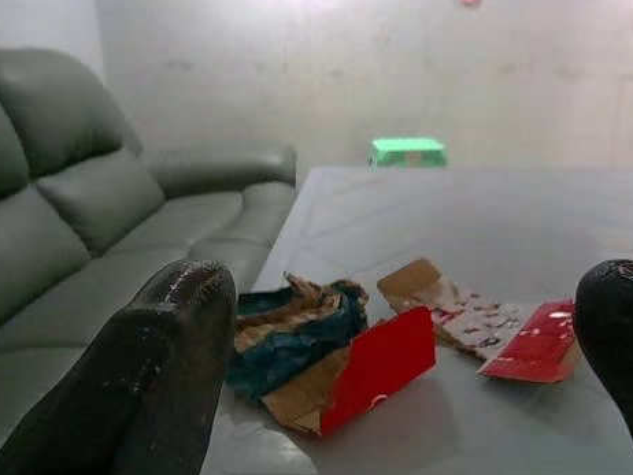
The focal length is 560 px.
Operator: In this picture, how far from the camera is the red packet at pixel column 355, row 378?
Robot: Its depth is about 0.338m.
